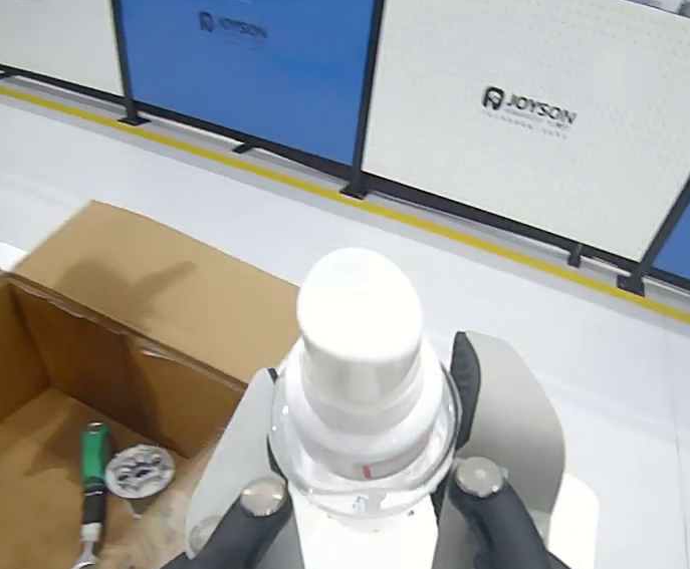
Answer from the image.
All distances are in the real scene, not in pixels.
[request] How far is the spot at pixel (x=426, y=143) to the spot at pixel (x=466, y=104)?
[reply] 0.27 meters
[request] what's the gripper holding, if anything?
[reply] a white capped bottle
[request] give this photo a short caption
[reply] robot gripper at work beside a cardboard box
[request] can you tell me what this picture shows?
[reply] a gripper holds up a white-capped container next to an open cardboard box with a green and black handled tool inside, with blue and white joyson panels in the background.
